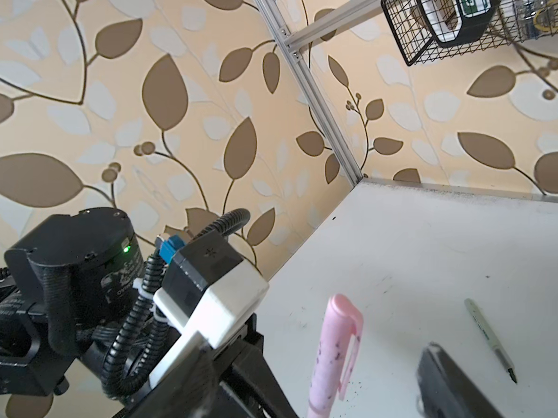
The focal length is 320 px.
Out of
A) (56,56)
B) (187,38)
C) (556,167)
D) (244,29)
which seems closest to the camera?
(556,167)

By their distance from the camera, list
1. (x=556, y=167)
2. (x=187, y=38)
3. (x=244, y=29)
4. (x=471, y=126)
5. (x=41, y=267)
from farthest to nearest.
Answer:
(x=244, y=29) → (x=187, y=38) → (x=471, y=126) → (x=556, y=167) → (x=41, y=267)

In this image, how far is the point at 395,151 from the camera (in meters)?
0.778

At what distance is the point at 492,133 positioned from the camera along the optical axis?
21.24 inches

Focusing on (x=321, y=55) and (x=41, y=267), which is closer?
(x=41, y=267)

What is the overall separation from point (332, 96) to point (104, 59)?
1.735 ft

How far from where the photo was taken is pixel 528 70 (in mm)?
431

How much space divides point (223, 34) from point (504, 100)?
24.53 inches

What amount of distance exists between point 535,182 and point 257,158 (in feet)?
2.030

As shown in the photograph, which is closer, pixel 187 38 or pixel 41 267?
pixel 41 267

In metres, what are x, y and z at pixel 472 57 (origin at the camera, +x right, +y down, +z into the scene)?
(0.326, -0.238, 0.485)

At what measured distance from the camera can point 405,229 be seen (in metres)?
0.672

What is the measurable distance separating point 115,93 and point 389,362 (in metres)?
0.702

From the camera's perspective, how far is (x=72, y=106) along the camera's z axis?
65.5cm

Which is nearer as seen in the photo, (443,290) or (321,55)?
(443,290)

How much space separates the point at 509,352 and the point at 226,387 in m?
0.385

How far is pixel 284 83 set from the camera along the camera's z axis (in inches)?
33.53

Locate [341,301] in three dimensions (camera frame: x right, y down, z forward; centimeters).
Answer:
(2.6, 3.4, 12.8)

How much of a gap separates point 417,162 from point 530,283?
36.9 centimetres

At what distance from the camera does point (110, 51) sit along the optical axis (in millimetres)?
665

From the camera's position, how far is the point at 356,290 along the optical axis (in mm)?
629

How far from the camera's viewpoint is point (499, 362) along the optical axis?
1.279 ft

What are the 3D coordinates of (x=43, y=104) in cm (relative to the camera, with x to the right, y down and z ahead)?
(-44.1, -18.7, 63.5)
